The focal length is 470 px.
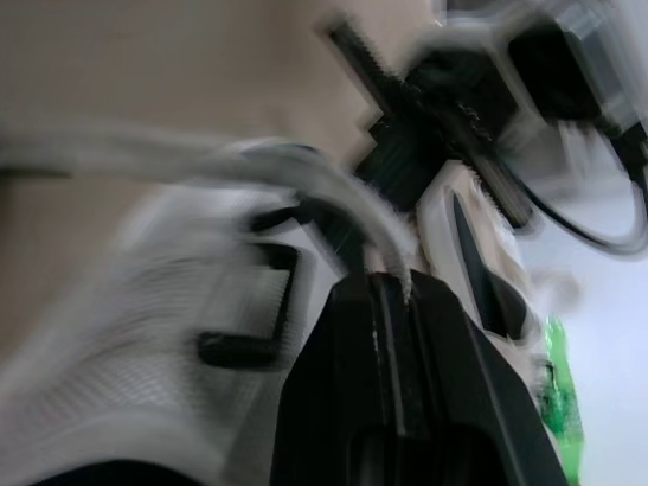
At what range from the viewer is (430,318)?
7.0cm

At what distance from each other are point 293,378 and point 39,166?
0.09m

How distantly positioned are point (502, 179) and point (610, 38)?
6.5 centimetres

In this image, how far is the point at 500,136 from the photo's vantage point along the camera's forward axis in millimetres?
178

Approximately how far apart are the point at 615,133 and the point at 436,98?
0.214 ft

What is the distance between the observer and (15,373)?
0.11 meters

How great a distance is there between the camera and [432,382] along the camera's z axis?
6.1 cm

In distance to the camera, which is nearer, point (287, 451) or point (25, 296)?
point (287, 451)

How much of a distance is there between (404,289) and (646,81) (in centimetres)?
12.6

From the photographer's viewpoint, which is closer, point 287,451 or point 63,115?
point 287,451

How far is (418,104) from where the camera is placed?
178 mm

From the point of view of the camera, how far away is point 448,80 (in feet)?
0.56

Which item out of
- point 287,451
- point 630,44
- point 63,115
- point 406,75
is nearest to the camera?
point 287,451

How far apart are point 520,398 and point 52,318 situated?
0.11m

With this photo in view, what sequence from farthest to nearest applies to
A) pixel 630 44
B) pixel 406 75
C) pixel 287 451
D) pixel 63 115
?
pixel 406 75 > pixel 630 44 > pixel 63 115 > pixel 287 451

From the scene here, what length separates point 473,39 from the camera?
0.542 ft

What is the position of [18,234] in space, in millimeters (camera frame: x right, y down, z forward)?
(-75, -2, 116)

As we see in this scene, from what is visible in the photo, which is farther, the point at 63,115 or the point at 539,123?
the point at 539,123

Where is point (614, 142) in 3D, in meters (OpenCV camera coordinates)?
(0.107, -0.037, 0.163)

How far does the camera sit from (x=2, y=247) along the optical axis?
114mm

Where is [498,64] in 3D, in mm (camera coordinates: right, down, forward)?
(62, -64, 161)

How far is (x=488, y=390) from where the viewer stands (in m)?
0.06
